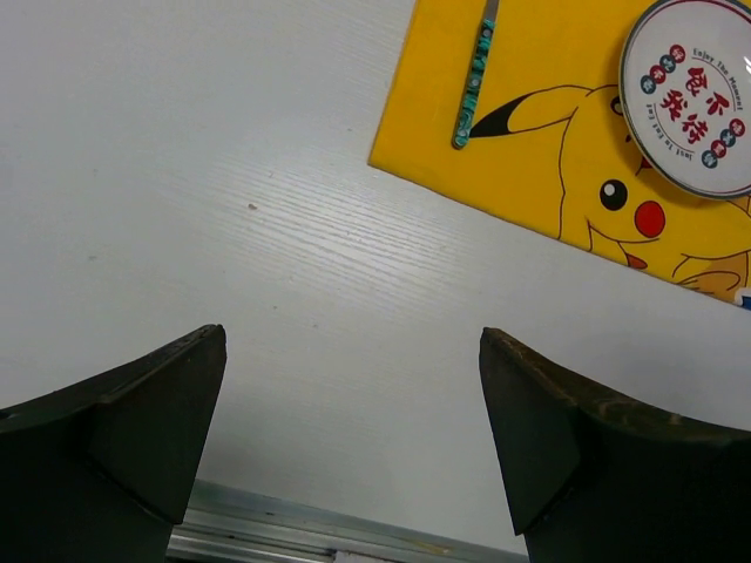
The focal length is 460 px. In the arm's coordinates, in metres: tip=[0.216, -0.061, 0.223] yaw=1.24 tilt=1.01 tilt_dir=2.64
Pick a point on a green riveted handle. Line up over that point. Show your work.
Green riveted handle: pixel (473, 85)
Going straight down, the gripper lands at: (292, 334)
Error right in the picture: about 0.148 m
Error up in the picture: about 0.210 m
Picture right, in the arm's axes = (cos(yaw), sin(yaw)) = (cos(1.24), sin(1.24)) = (0.325, 0.946)
Picture up, in the arm's axes = (-sin(yaw), cos(yaw)) = (-0.946, 0.325)
Move = error right * picture right + error up * picture up = 0.148 * (0.325, 0.946) + 0.210 * (-0.946, 0.325) = (-0.151, 0.208) m
New position = tip + move = (0.216, -0.061) + (-0.151, 0.208) = (0.065, 0.147) m
Distance to move = sqrt((-0.151)^2 + 0.208^2) = 0.257 m
Lined up before the move (within 0.02 m)? 0.257 >= 0.02, so no
